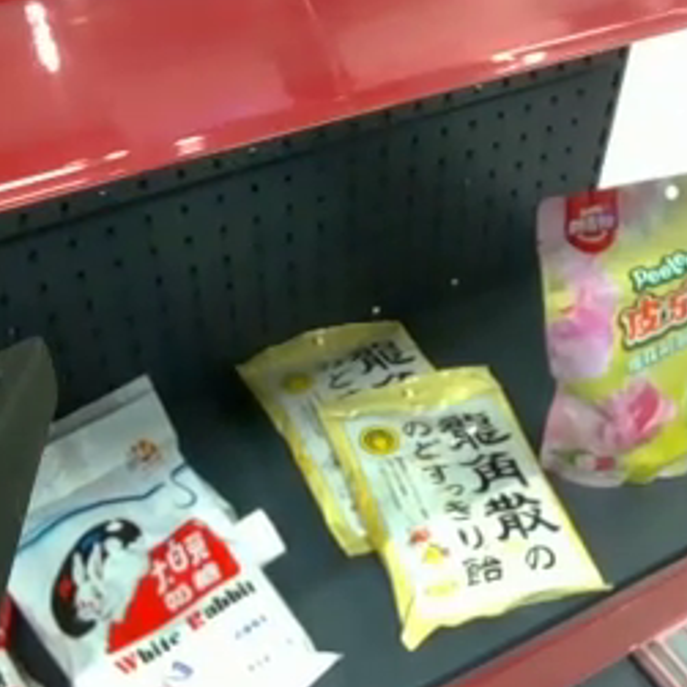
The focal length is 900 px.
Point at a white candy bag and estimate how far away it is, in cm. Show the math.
Location: (171, 633)
Edges: (50, 648), (274, 535)
Size in the image = √((274 - 50)² + (648 - 535)²) = 251 px
Actual size ≈ 14.4 cm
Distance = focal length × actual size / size in the image = 900 × 14.4 / 251 = 51.6 cm
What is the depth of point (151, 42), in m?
0.174
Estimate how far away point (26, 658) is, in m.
0.503
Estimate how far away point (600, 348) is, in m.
0.539
